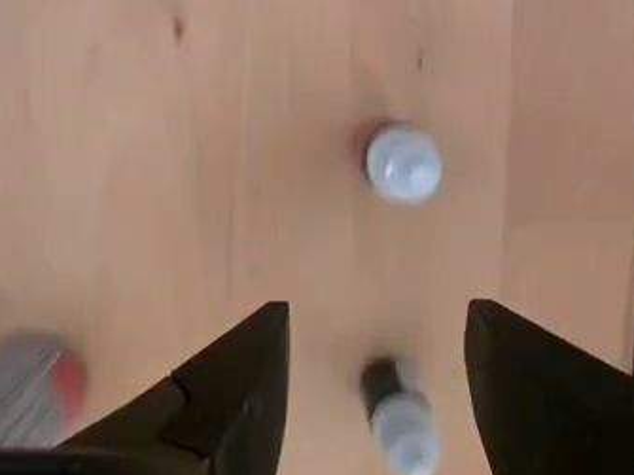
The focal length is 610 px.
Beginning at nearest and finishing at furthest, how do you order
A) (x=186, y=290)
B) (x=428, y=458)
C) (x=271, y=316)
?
1. (x=271, y=316)
2. (x=428, y=458)
3. (x=186, y=290)

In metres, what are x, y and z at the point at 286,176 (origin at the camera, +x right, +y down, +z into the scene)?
(-0.009, -0.019, 0.189)

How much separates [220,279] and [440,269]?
0.07 m

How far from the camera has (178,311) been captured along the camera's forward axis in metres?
0.20

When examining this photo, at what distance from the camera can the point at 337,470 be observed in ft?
0.71

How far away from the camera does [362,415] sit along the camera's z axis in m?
0.21

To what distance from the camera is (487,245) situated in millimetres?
201

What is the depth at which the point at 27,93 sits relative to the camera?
0.18 metres

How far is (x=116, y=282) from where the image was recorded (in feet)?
0.63

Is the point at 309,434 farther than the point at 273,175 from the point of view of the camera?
Yes

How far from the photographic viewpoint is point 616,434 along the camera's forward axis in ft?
0.21

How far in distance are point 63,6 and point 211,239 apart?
3.15 inches

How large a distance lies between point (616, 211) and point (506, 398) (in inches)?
5.94

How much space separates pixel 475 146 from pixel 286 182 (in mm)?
60

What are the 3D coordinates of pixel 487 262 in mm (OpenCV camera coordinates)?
(56, 8, 202)

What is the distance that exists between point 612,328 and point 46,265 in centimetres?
18.9

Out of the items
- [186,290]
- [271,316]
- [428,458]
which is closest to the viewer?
[271,316]

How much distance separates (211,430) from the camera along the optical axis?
62 mm

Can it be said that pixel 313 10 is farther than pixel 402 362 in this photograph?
No

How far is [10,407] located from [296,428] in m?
0.09

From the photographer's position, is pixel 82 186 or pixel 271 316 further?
pixel 82 186

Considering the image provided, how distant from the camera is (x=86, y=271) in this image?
190mm

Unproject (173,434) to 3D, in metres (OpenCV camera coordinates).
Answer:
(-0.014, 0.020, 0.061)
